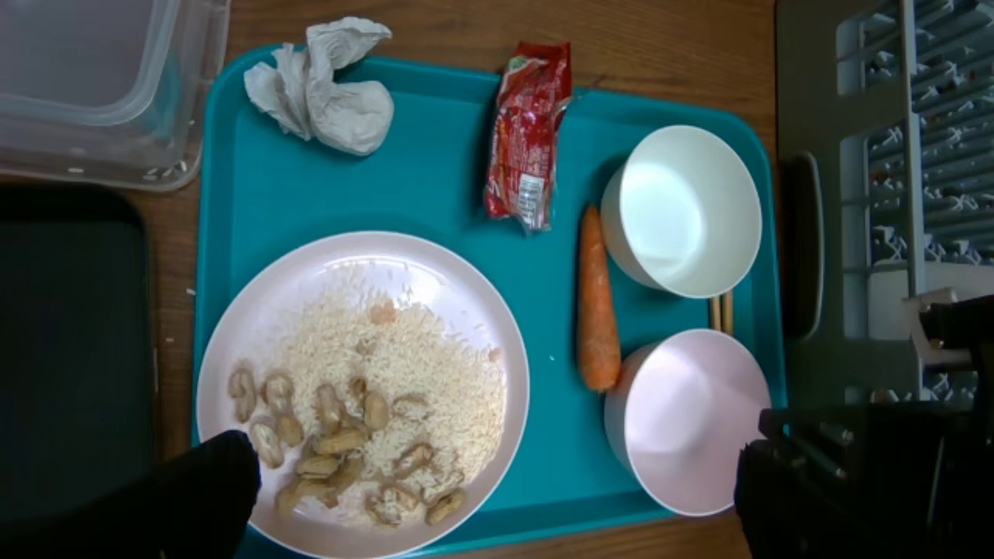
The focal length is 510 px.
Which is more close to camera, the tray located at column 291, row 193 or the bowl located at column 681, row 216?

The tray is in front.

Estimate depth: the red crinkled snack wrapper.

0.338m or so.

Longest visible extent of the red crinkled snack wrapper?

About 0.115m, I think.

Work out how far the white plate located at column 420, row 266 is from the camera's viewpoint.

Somewhere near 0.311m.

